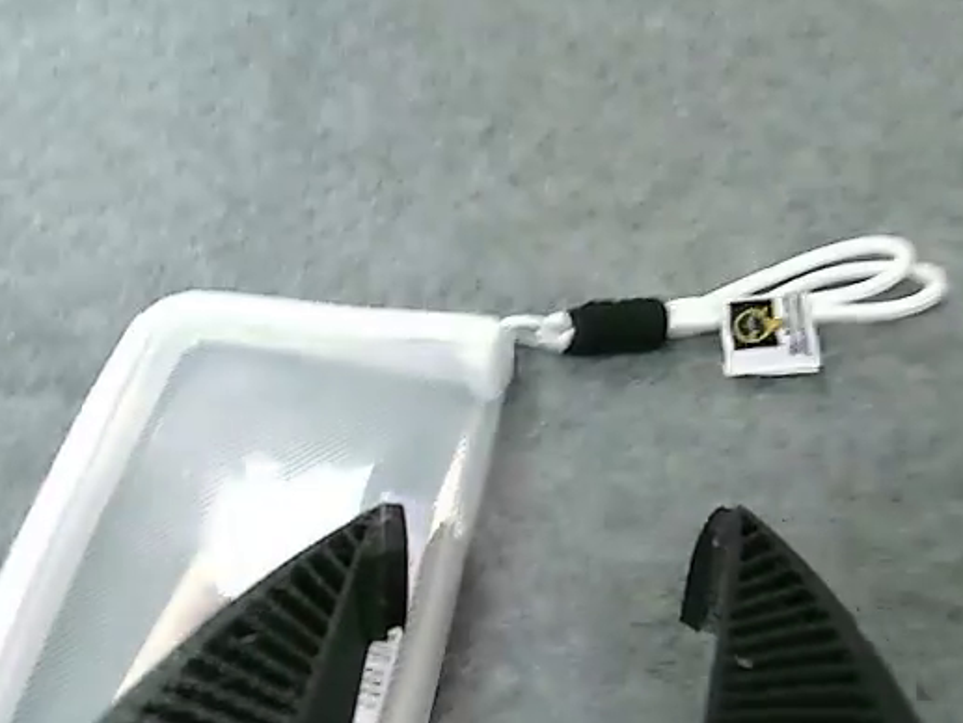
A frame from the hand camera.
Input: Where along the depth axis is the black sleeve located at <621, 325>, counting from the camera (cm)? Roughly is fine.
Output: About 26 cm.
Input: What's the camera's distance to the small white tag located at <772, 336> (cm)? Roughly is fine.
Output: About 26 cm.
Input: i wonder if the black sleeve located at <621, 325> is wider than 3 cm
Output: No.
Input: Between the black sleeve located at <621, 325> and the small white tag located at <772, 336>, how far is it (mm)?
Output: About 46 mm.
